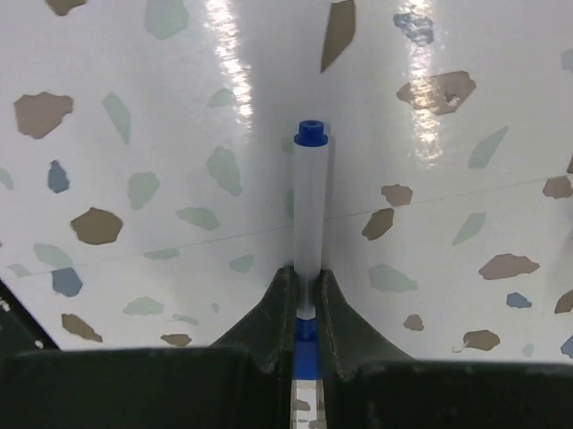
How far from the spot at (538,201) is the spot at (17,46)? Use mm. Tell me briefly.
The straight-line distance between the spot at (17,46) and the spot at (538,201) is 161 mm.
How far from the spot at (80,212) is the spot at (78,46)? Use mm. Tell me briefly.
The straight-line distance between the spot at (78,46) and the spot at (80,212) is 55 mm.
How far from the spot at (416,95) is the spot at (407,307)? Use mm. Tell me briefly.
The straight-line distance between the spot at (407,307) and the spot at (416,95) is 83 mm.
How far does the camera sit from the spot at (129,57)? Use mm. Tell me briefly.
The range from the camera to the spot at (129,57) is 115 mm.
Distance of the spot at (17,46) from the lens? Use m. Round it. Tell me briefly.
The range from the camera to the spot at (17,46) is 0.12 m.
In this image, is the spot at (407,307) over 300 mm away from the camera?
no
